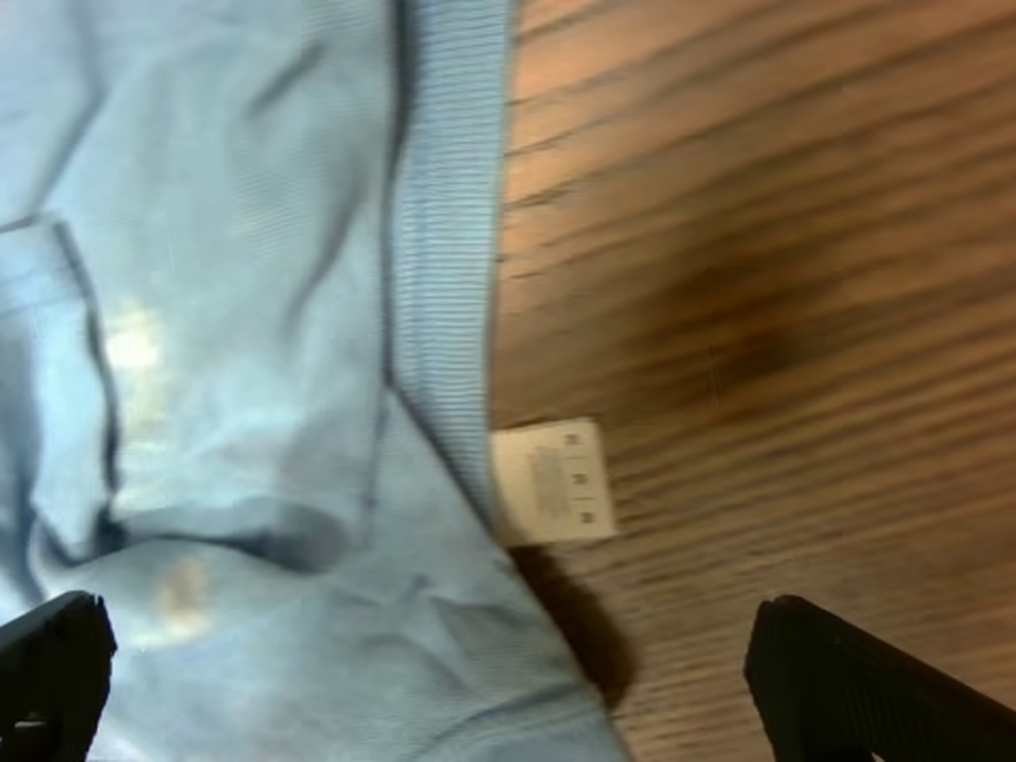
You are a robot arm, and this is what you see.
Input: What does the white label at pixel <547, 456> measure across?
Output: 2.2 centimetres
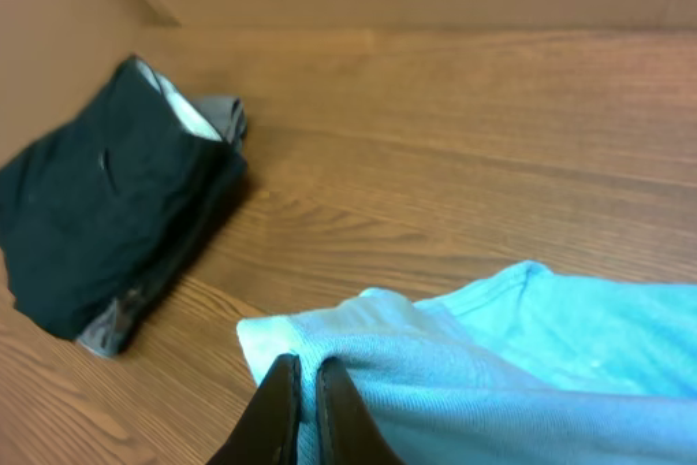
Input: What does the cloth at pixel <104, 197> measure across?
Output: 26.6 centimetres
